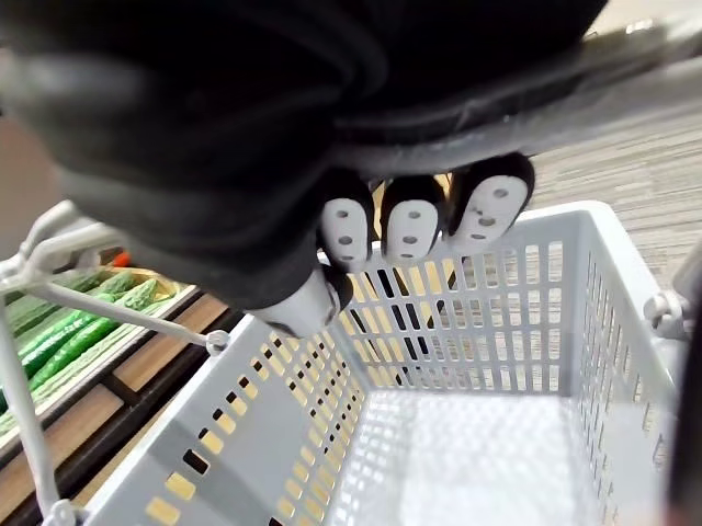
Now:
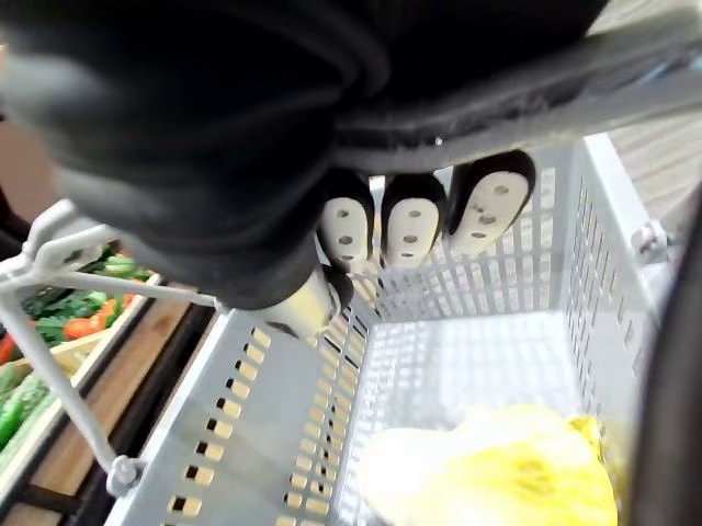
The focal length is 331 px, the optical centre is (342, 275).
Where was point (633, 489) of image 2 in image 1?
out of view
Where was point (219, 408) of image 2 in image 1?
[240, 389]
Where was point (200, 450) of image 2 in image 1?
[215, 415]
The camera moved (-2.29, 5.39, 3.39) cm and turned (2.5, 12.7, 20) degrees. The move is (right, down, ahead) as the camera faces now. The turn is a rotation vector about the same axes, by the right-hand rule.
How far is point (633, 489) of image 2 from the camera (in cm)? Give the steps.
Same point in image 1: out of view, so can't triangulate
Estimated depth ≈ 12.5 cm
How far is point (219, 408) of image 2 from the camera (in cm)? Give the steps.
Same point in image 1: (240, 389)
Lens distortion: small
Corrected for the turn = (240, 389) rotated by (-2.5, -12.7, -20) degrees = (206, 460)
Shift in y = 460 - 408 = 52 px
Pixels from centre = 460 - 275 = 185 px
Depth = (focal length × move down - pixels from centre × move ahead) / shift = (331 × 5.39 - 185 × 3.39) / 52 = (1784.09 - 627.15) / 52 = 1156.94 / 52 = 22.2 cm
